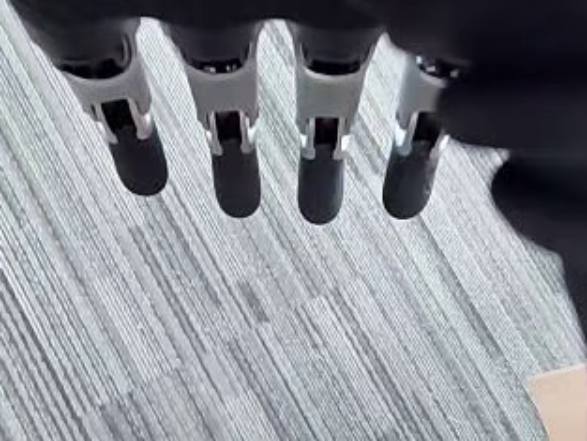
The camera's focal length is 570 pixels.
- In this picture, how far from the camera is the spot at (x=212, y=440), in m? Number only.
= 0.501
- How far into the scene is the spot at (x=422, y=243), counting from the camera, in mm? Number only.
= 640
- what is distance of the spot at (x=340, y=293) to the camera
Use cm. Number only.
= 59.1
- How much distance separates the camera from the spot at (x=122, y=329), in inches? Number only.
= 20.6
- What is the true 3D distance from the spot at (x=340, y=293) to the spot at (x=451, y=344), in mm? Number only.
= 133
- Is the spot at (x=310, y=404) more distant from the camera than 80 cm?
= No
